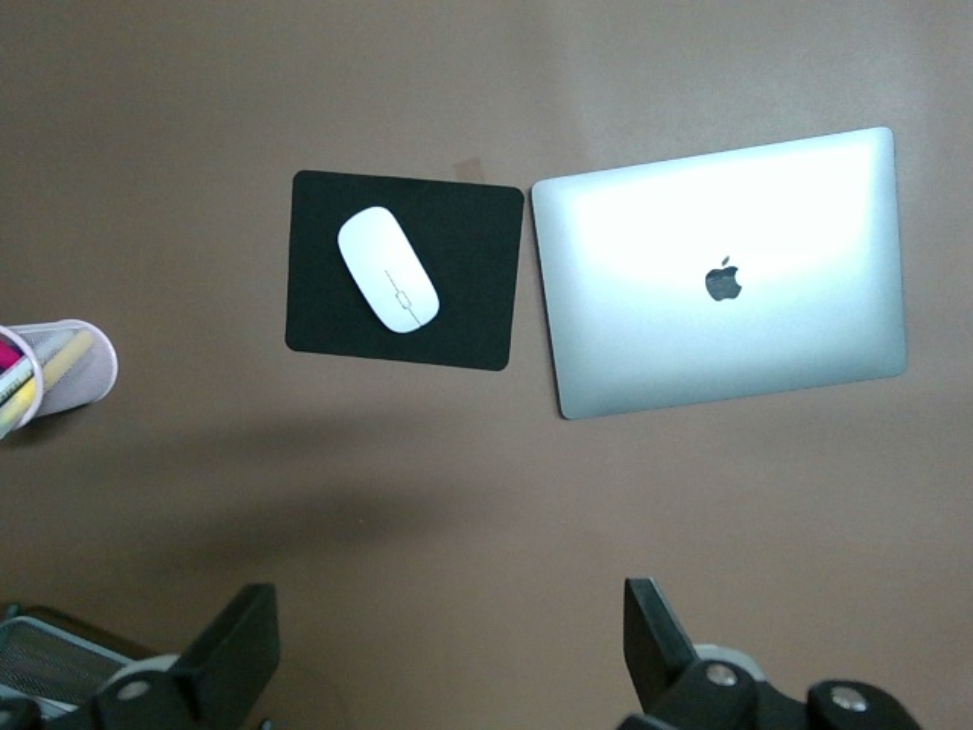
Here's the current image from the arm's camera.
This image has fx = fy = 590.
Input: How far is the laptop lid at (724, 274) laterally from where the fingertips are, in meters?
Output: Something like 0.21m right.
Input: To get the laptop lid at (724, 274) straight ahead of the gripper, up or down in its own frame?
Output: Move up.
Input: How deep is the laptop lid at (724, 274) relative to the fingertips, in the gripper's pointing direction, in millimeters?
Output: Roughly 354mm.
